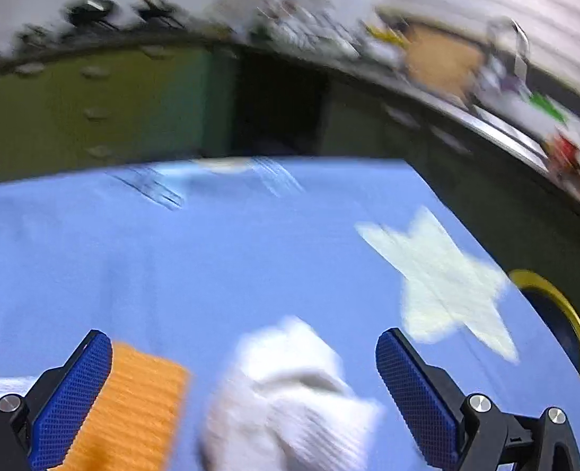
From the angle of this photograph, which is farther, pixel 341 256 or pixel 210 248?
pixel 341 256

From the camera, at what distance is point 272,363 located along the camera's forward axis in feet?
0.52

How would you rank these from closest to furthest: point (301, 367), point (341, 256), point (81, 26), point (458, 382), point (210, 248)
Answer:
point (301, 367), point (458, 382), point (210, 248), point (341, 256), point (81, 26)

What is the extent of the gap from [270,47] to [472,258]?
1.33m

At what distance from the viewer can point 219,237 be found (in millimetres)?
298

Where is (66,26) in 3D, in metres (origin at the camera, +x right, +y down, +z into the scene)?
(-1.225, -1.253, 1.266)

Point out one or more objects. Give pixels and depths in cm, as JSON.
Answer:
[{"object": "blue tablecloth", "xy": [190, 267], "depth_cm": 26.1}]

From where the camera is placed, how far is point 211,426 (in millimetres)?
133

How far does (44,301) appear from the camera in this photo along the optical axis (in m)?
0.19

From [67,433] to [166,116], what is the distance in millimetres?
1822

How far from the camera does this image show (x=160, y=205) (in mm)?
313

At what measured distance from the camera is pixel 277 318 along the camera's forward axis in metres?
0.24

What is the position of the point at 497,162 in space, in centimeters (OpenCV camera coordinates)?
(57.6, -19.7, 74.7)

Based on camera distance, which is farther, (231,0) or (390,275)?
(231,0)

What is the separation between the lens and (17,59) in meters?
0.89

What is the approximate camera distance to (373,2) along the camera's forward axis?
135.9 centimetres

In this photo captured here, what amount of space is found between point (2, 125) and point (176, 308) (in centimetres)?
155.6

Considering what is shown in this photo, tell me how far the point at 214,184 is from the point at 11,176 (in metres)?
1.54
